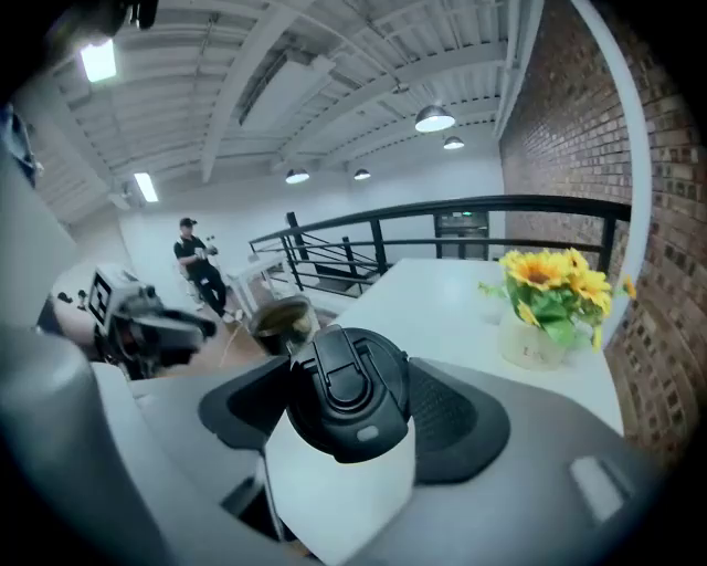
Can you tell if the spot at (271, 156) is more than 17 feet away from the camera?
no

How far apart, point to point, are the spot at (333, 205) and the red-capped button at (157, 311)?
I can't answer that: there isn't a red-capped button in the photo.

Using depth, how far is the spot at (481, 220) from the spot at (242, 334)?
roughly 20.1 feet

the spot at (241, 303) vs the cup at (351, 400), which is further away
the spot at (241, 303)

